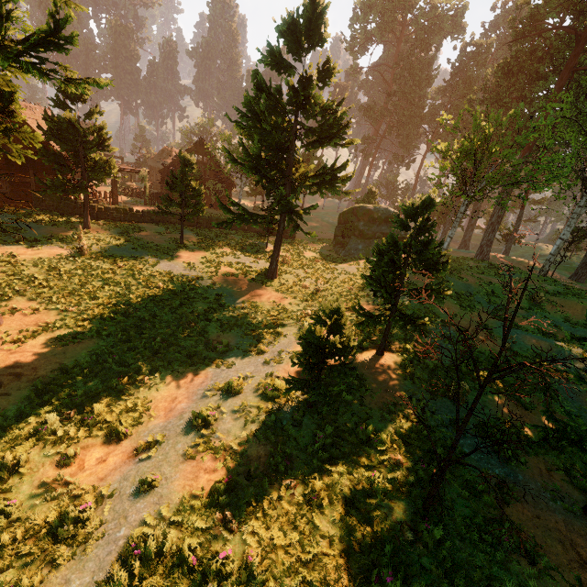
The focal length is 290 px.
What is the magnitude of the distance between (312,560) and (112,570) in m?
3.42

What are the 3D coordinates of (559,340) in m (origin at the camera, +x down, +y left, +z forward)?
(2.46, -13.90, 15.31)

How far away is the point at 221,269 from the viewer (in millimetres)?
19000

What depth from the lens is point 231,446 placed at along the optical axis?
7.35 metres

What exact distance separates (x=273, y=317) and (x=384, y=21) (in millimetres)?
59944

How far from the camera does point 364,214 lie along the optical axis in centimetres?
2619

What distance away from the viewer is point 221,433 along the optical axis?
25.4ft

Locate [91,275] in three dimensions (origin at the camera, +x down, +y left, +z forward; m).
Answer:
(-0.92, 10.42, 15.12)

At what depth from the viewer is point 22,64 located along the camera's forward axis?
779cm

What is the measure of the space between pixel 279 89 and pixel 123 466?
16.0m

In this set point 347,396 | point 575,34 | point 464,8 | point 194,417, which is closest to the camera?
point 194,417

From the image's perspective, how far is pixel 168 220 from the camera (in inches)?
1020

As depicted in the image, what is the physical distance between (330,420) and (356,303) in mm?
9165

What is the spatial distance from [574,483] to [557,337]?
36.5 ft

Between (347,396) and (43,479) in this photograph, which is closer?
(43,479)

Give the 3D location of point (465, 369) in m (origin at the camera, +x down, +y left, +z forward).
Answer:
(2.90, -6.60, 11.26)

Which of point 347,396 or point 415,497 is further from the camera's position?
point 347,396

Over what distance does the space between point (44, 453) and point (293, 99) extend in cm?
1571

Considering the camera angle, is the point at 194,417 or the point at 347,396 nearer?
the point at 194,417

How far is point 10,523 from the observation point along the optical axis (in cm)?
580

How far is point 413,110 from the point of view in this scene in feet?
163

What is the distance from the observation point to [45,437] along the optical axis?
7.62 meters

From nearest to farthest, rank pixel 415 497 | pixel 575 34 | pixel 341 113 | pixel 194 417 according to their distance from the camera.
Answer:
pixel 415 497
pixel 194 417
pixel 341 113
pixel 575 34
